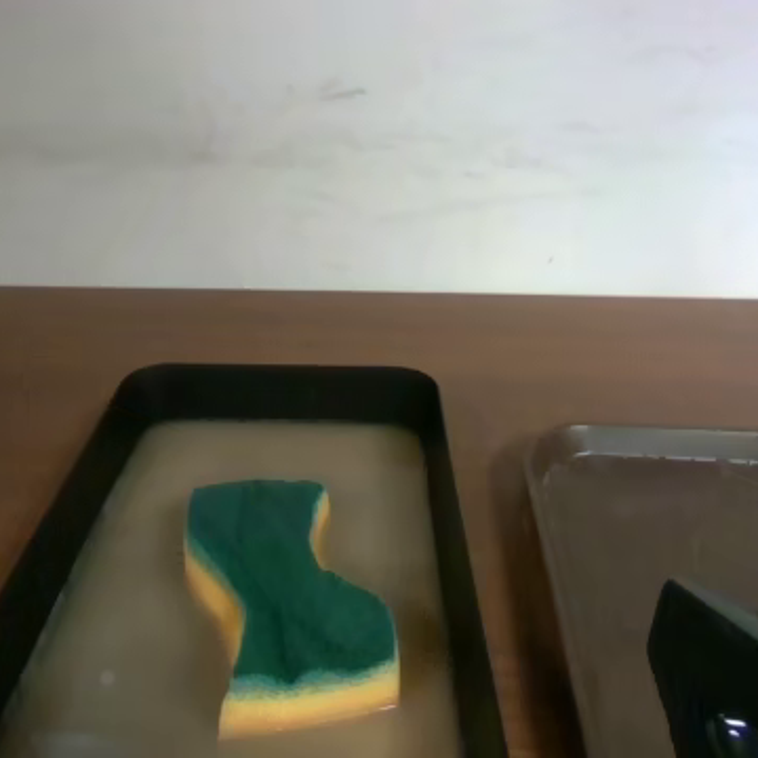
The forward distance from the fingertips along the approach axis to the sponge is 12 cm.
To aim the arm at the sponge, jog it 0 cm left and 13 cm down.
